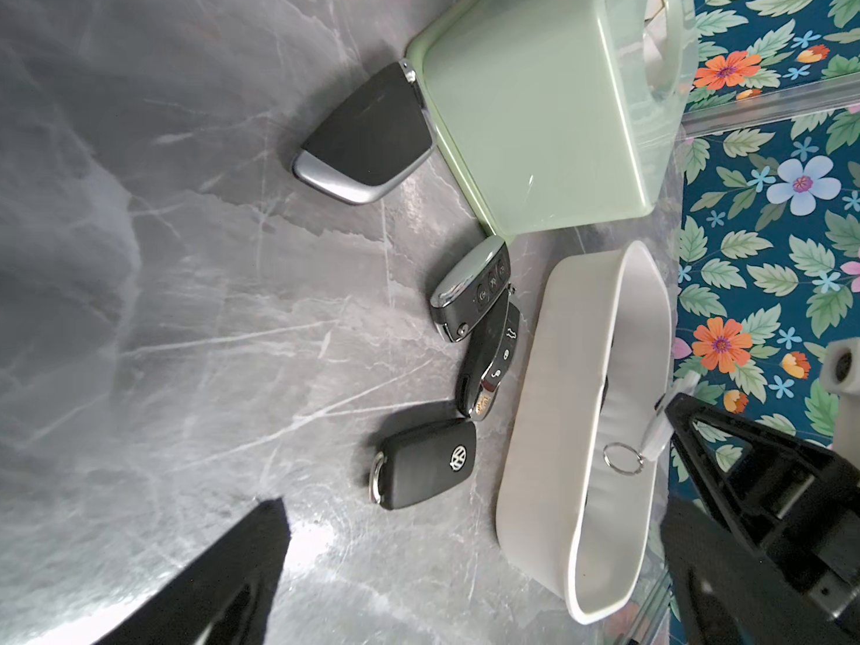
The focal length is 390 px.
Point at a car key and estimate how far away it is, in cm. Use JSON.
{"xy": [426, 459], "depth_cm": 19.5}
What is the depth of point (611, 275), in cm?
26.9
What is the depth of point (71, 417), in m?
0.109
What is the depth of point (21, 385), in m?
0.102
